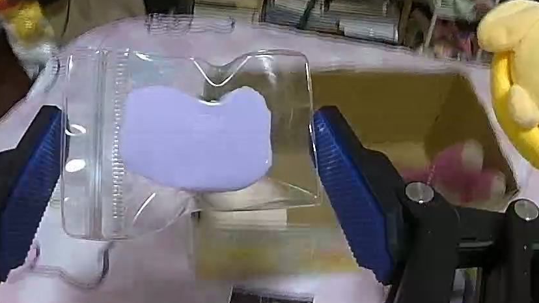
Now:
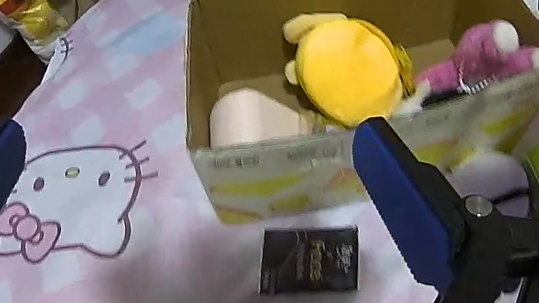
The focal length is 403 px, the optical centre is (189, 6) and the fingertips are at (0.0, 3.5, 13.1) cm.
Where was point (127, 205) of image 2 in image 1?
[109, 242]
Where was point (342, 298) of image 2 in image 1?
out of view
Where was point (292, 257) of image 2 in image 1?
out of view
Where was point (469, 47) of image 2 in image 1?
[443, 164]
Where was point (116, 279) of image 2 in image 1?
out of view
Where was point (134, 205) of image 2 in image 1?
[115, 244]
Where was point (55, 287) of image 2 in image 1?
out of view
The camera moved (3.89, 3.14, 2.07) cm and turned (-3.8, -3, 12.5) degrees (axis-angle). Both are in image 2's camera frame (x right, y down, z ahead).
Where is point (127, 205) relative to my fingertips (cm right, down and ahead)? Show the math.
Same point in image 1: (109, 242)
Lens distortion: large, but it mostly cancels out here
Corrected for the turn = (109, 242) rotated by (3.8, 3, -12.5) degrees = (181, 215)
Parallax in x = 181 - 127 = 54 px
Pixels from centre = 181 - 189 = -8 px
Depth = (focal length * move right - pixels from centre * move ahead) / parallax = (403 * 3.89 - (-8) * 2.07) / 54 = (1567.67 - (-16.56)) / 54 = 1584.23 / 54 = 29.3 cm
Right of the camera: about -5.0 cm
Down from the camera: about 16.0 cm
From the fingertips = (right, down, depth) - fingertips = (-5.0, 16.0, 29.3) - (0.0, 3.5, 13.1) = (-5.0, 12.5, 16.2) cm
Would the fingertips close on that exact spot? no
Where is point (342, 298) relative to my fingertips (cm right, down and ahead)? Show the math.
Same point in image 1: out of view, so can't triangulate
Depth: about 19.4 cm
Right of the camera: about 9.8 cm
Down from the camera: about 18.7 cm
From the fingertips = (right, down, depth) - fingertips = (9.8, 18.7, 19.4) - (0.0, 3.5, 13.1) = (9.8, 15.2, 6.3) cm
Would the fingertips close on that exact spot? no
